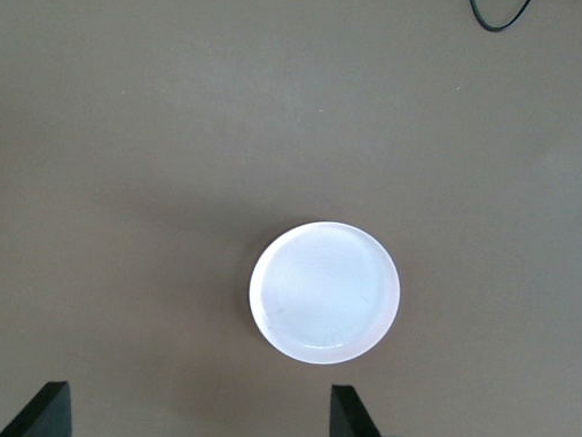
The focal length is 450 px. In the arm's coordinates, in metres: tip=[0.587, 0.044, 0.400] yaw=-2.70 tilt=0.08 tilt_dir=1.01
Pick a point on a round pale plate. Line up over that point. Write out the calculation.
Round pale plate: at (324, 286)
Going straight down, the gripper lands at: (244, 230)
Gap right in the picture ~ 0.102 m
Gap up in the picture ~ -0.072 m
Picture right, in the arm's axes = (cos(yaw), sin(yaw)) = (cos(-2.70), sin(-2.70)) = (-0.904, -0.427)
Picture up, in the arm's axes = (-sin(yaw), cos(yaw)) = (0.427, -0.904)
Move = gap right * picture right + gap up * picture up = 0.102 * (-0.904, -0.427) + (-0.072) * (0.427, -0.904) = (-0.123, 0.022) m
Goal = tip + move = (0.587, 0.044) + (-0.123, 0.022) = (0.464, 0.066) m
Distance to move = sqrt((-0.123)**2 + 0.022**2) = 0.125 m
Lined up before moving (within 0.02 m)? 0.125 >= 0.02, so no
